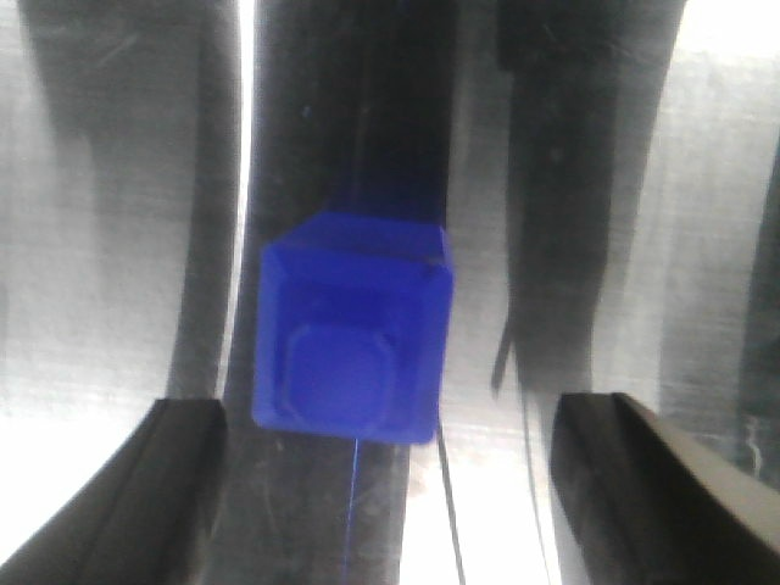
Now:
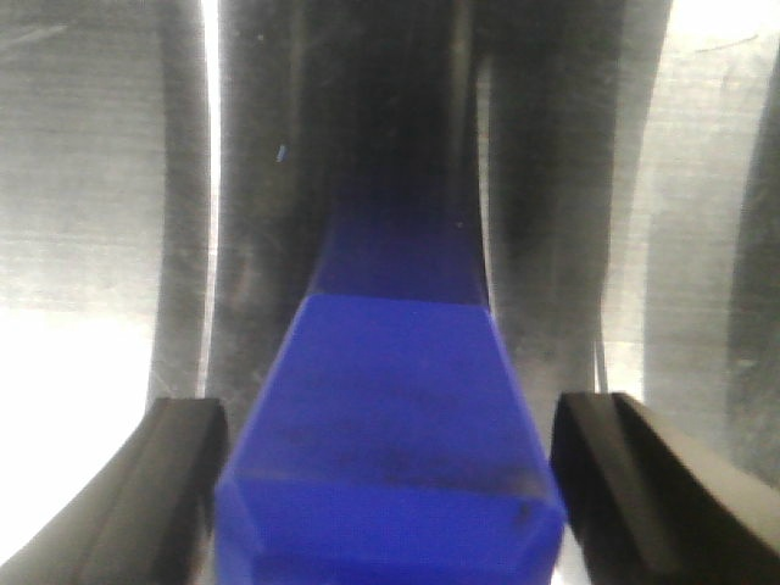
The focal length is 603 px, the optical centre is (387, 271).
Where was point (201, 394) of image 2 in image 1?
[238, 284]
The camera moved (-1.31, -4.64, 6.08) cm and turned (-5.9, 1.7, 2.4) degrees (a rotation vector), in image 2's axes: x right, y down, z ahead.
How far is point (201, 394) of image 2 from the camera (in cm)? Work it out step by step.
Match in image 1: (238, 284)
Lens distortion: small
Without the rotation = (238, 284) rotated by (5.9, -1.7, -2.4) degrees = (218, 228)
Parallax in y = 228 - 394 = -166 px
Pixels from centre = 228 - 271 = -43 px
Depth = (focal length * move down - pixels from centre * move ahead) / parallax = (603 * (-4.64) - (-43) * 6.08) / (-166) = (-2797.92 - (-261.44)) / (-166) = -2536.48 / (-166) = 15.3 cm
